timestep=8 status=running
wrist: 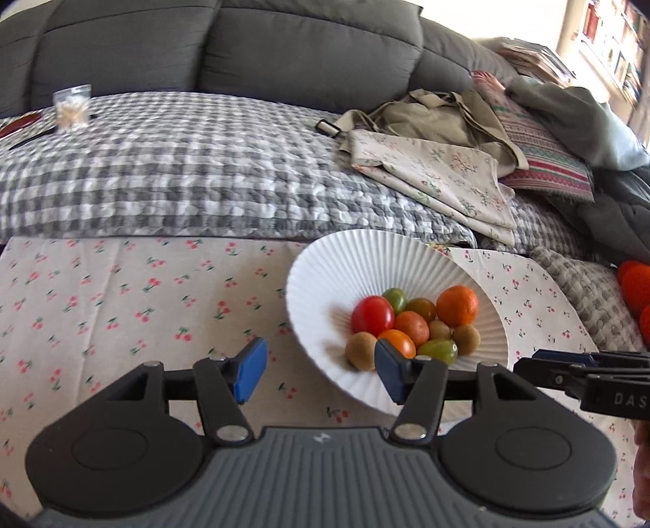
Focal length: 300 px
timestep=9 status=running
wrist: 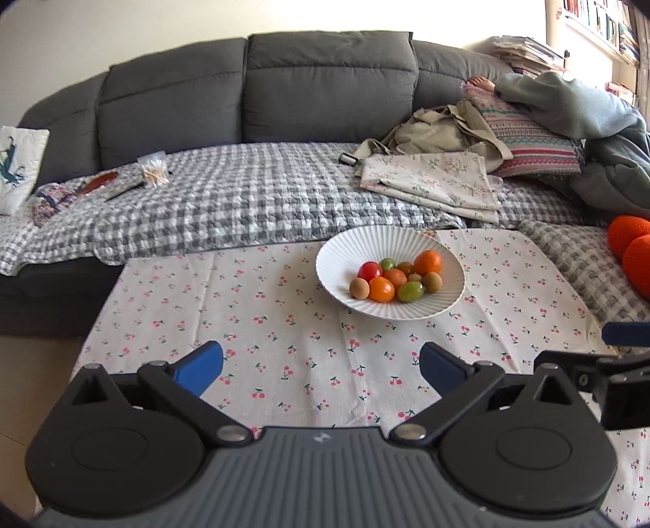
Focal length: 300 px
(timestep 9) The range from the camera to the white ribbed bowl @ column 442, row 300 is thirty-eight centimetres.
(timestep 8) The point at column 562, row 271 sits thirty-nine centimetres from the camera.
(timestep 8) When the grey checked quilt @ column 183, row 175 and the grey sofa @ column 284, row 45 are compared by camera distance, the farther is the grey sofa.
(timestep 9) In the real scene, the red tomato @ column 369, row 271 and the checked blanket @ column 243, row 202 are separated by twenty-eight centimetres, point to point.
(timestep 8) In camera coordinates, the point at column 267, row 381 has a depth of twenty-two centimetres.
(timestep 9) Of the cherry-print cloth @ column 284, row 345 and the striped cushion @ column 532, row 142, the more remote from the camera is the striped cushion.
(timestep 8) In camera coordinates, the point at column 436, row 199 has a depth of forty-two centimetres.
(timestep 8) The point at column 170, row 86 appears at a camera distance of sixty centimetres.
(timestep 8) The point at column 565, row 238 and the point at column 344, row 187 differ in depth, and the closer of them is the point at column 344, row 187.
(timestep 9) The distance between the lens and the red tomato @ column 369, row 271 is forty-two centimetres.
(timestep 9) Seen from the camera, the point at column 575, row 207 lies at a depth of sixty centimetres.
